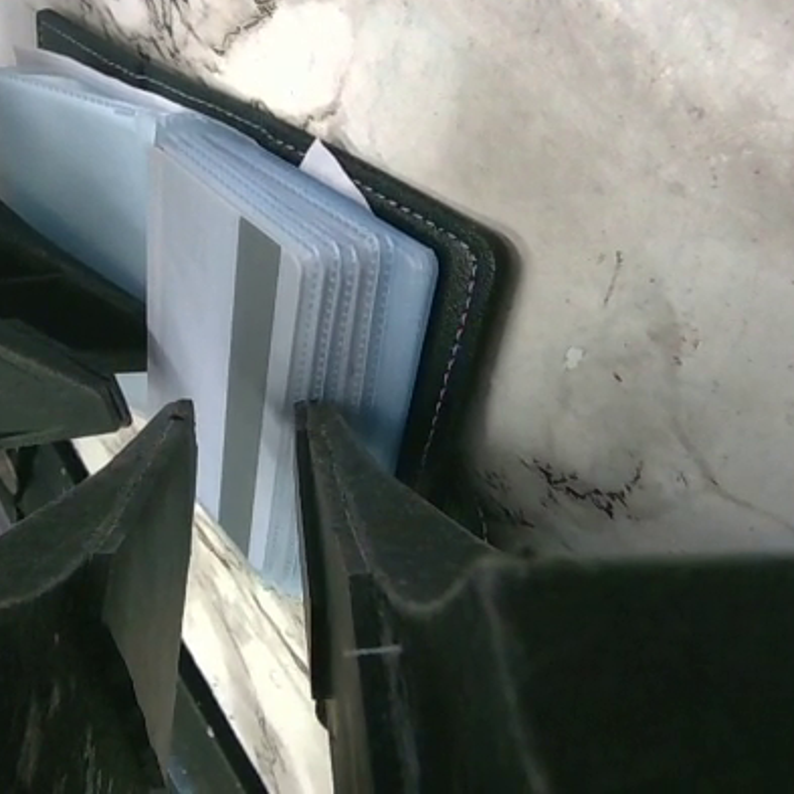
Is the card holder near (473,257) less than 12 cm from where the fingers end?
yes
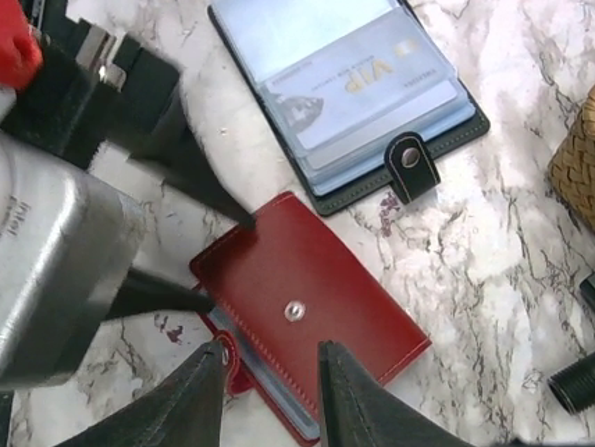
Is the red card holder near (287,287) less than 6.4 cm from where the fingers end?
no
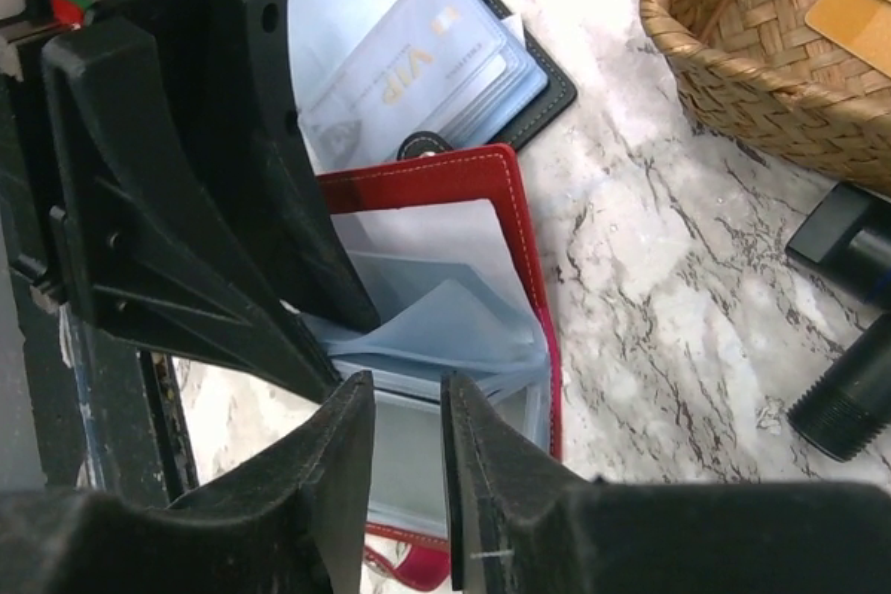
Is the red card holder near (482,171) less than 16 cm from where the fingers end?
yes
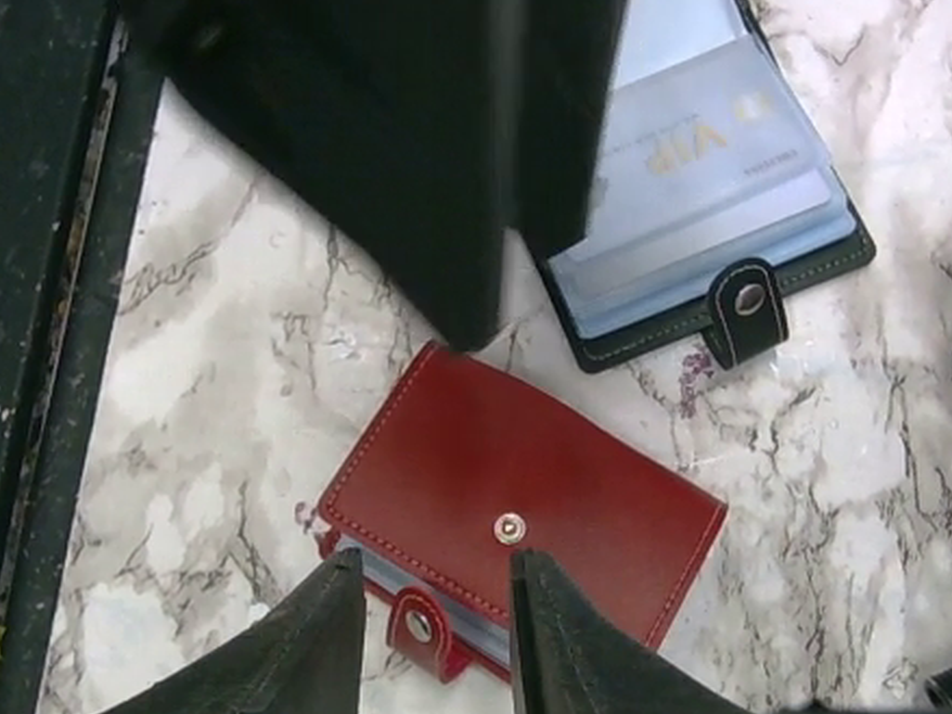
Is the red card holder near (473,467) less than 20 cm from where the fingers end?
yes
